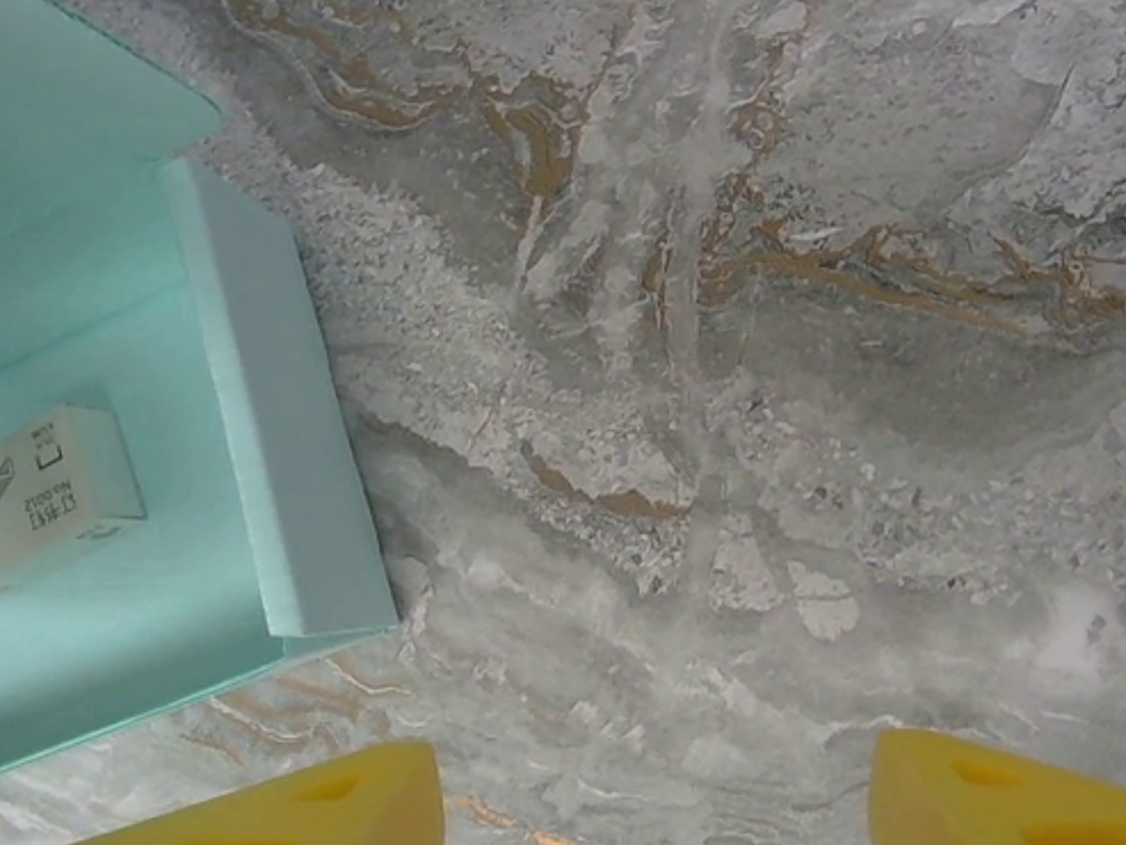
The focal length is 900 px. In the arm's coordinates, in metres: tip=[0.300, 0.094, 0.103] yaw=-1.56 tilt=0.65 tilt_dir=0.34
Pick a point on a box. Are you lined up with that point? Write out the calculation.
Box: at (256, 416)
Going straight down, the gripper lands at: (761, 688)
Offset right in the image: about -0.088 m
Offset up in the image: about 0.054 m
Image right, in the arm's axes = (cos(yaw), sin(yaw)) = (cos(-1.56), sin(-1.56)) = (0.011, -1.000)
Image up, in the arm's axes = (-sin(yaw), cos(yaw)) = (1.000, 0.011)
Move = offset right * image right + offset up * image up = -0.088 * (0.011, -1.000) + 0.054 * (1.000, 0.011) = (0.053, 0.089) m
Target = tip + move = (0.300, 0.094) + (0.053, 0.089) = (0.353, 0.183) m
Length of the move = sqrt(0.053^2 + 0.089^2) = 0.104 m
Lined up (within 0.02 m)? 0.104 >= 0.02, so no
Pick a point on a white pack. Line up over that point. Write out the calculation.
White pack: at (23, 496)
Going straight down, the gripper lands at: (761, 688)
Offset right in the image: about -0.168 m
Offset up in the image: about 0.044 m
Image right, in the arm's axes = (cos(yaw), sin(yaw)) = (cos(-1.56), sin(-1.56)) = (0.011, -1.000)
Image up, in the arm's axes = (-sin(yaw), cos(yaw)) = (1.000, 0.011)
Move = offset right * image right + offset up * image up = -0.168 * (0.011, -1.000) + 0.044 * (1.000, 0.011) = (0.042, 0.168) m
Target = tip + move = (0.300, 0.094) + (0.042, 0.168) = (0.342, 0.262) m
Length of the move = sqrt(0.042^2 + 0.168^2) = 0.173 m
Lined up before the move (within 0.02 m)? 0.173 >= 0.02, so no
